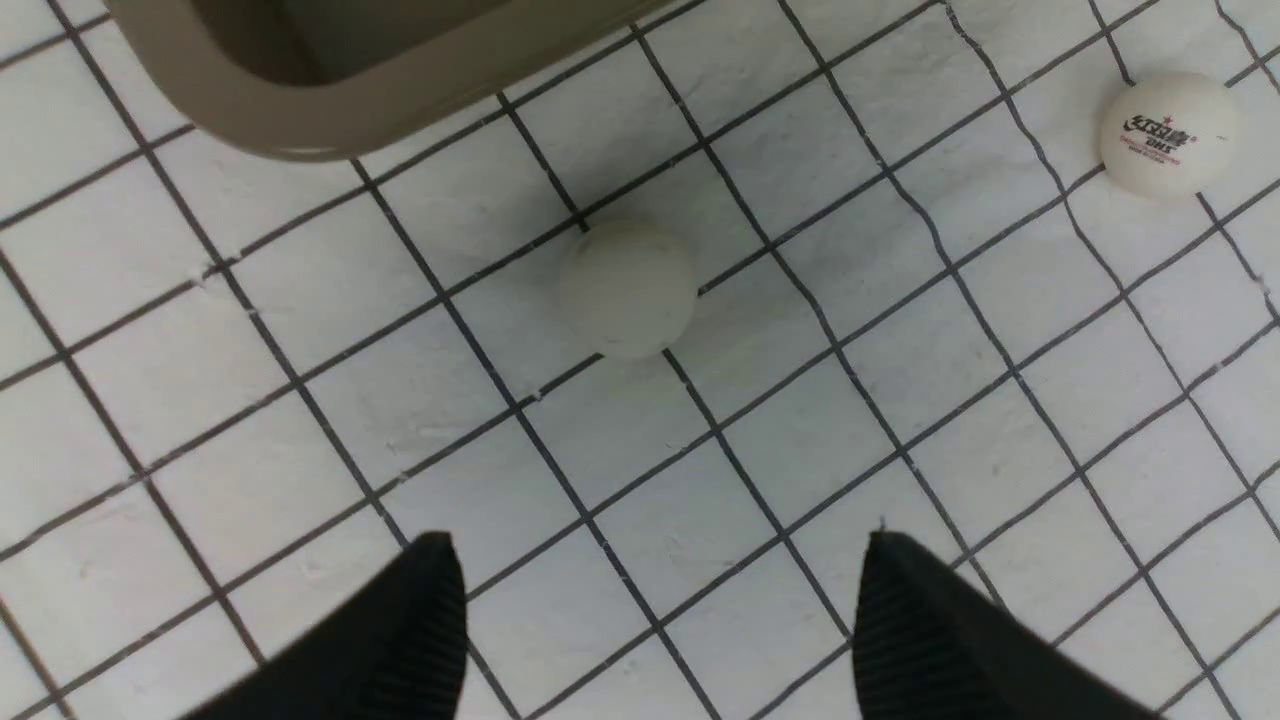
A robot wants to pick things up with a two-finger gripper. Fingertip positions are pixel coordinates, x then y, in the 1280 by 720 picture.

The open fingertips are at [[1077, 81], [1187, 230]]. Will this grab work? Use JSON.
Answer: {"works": true}

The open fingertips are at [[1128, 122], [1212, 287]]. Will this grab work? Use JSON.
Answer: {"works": false, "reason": "finger_hits_object"}

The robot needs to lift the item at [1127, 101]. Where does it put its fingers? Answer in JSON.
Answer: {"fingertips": [[1096, 70], [1182, 233]]}

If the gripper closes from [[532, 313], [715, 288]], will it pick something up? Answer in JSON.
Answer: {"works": true}

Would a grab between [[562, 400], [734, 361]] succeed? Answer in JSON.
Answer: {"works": false, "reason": "slips"}

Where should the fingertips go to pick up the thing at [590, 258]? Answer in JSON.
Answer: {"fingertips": [[539, 233], [707, 355]]}

